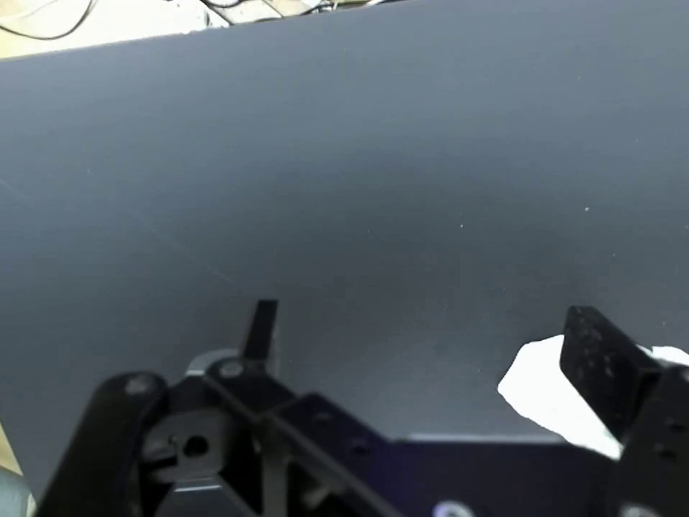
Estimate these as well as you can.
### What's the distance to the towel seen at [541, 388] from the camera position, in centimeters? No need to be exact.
60 centimeters.

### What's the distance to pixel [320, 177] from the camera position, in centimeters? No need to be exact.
52 centimeters.

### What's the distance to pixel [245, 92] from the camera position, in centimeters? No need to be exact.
49 centimeters.

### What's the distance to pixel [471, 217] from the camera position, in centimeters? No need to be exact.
53 centimeters.

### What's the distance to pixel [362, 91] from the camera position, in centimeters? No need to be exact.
49 centimeters.

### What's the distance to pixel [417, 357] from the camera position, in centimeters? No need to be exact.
60 centimeters.

